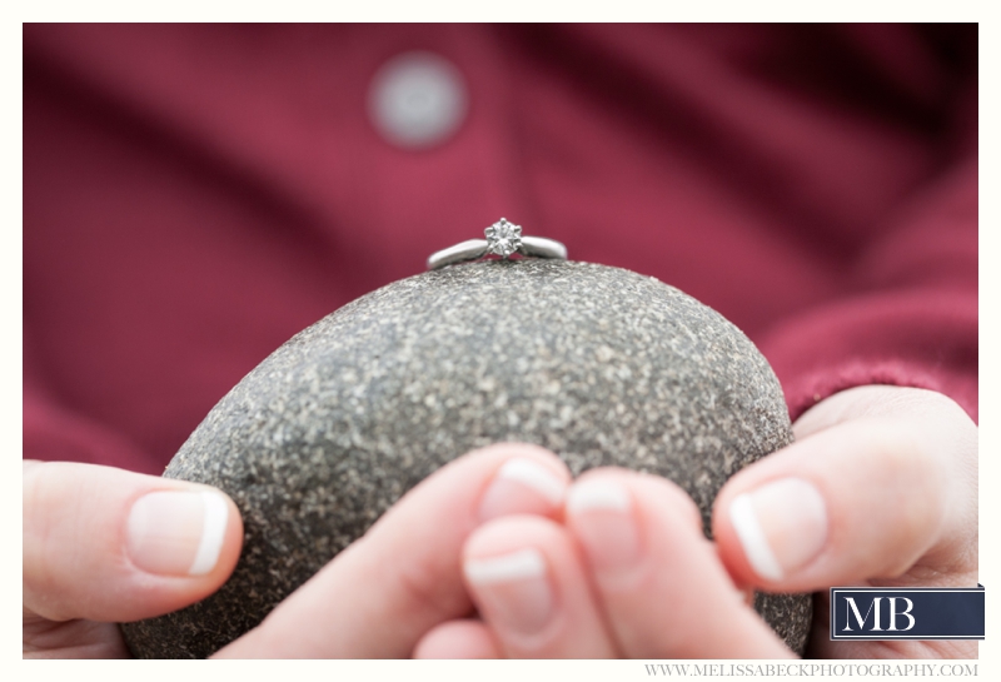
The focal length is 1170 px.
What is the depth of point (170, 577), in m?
0.155
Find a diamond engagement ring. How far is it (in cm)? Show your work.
Position in the image: (498, 245)
Opposite edges: (431, 254), (566, 247)
Size in the image = √((566 − 431)² + (254 − 247)²) = 135 px
Actual size ≈ 2.1 cm
Depth = focal length × actual size ÷ size in the image = 1170 × 2.1 ÷ 135 = 18.2 cm
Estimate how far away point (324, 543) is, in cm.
15.1
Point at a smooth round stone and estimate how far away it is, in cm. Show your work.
Position in the image: (463, 401)
Opposite edges: (168, 476), (753, 346)
Size in the image = √((753 − 168)² + (476 − 346)²) = 599 px
Actual size ≈ 7.9 cm
Depth = focal length × actual size ÷ size in the image = 1170 × 7.9 ÷ 599 = 15.4 cm
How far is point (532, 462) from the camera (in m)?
0.136
